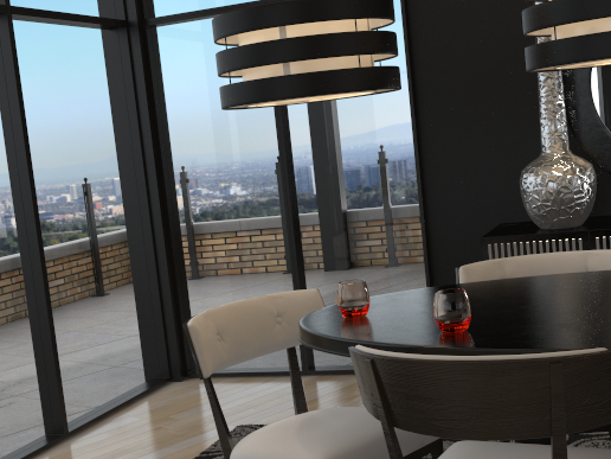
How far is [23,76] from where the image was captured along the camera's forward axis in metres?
4.93

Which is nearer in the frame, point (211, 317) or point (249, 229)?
point (211, 317)

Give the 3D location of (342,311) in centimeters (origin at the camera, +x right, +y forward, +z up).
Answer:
(11, 306, -24)

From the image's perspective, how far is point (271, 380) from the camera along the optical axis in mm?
5777

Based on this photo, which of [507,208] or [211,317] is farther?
[507,208]

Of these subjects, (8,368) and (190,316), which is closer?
(8,368)

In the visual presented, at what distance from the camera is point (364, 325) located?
9.65 feet

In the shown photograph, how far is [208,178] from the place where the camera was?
5890mm

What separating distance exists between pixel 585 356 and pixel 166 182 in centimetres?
402

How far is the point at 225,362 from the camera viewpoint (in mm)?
3249

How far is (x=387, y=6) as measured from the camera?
2.99 meters

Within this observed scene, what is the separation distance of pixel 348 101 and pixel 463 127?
2.05 feet

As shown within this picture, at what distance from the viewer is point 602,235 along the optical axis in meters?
4.67

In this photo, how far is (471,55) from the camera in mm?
5353

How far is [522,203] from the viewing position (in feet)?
17.6

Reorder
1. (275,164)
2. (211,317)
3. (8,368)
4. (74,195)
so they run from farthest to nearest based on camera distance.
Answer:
(275,164)
(74,195)
(8,368)
(211,317)

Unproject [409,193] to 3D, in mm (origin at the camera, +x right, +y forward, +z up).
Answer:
(542, 5532, 185)

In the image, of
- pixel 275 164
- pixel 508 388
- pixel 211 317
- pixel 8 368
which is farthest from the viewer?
pixel 275 164

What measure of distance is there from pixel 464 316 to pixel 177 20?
3.56m

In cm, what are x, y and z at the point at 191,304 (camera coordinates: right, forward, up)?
(-66, 601, -43)

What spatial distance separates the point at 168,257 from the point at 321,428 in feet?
9.76

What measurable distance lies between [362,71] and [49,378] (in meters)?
2.70

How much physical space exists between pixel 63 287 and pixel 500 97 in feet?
7.81
